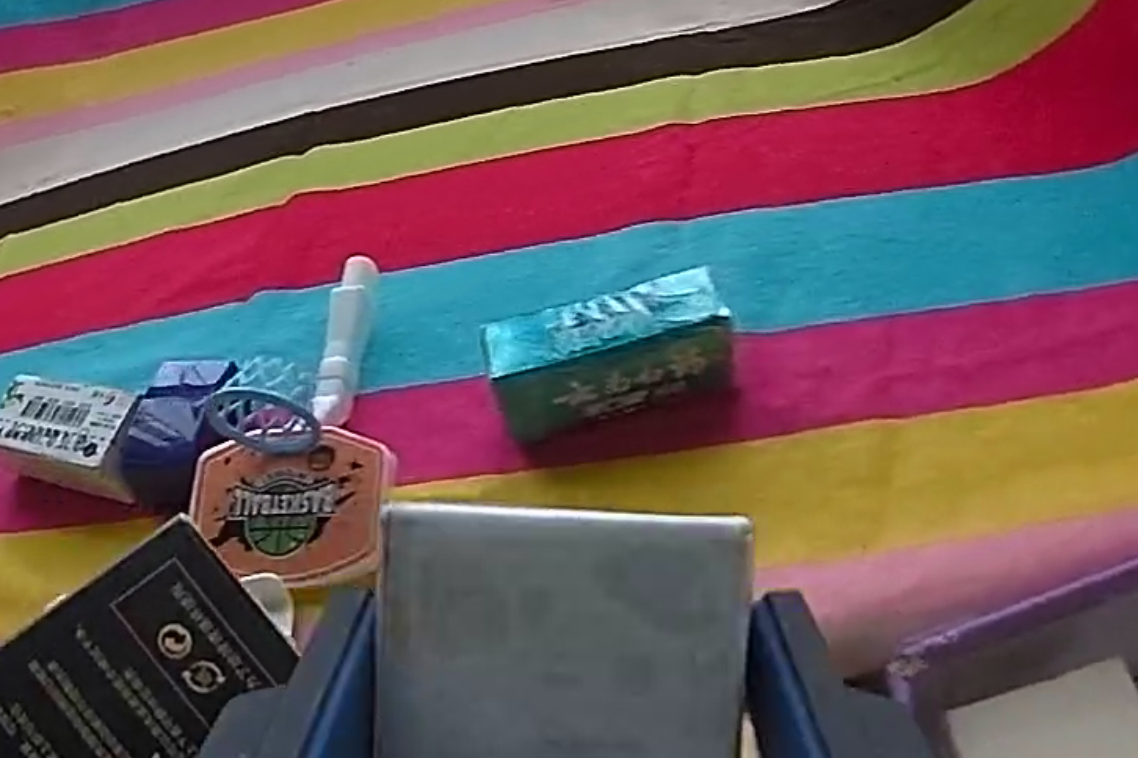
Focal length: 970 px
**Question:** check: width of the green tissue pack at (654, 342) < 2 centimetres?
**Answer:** no

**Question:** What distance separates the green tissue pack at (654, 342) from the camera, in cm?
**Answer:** Somewhere near 26.6 centimetres.

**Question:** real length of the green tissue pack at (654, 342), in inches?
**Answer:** Maybe 2.7 inches.

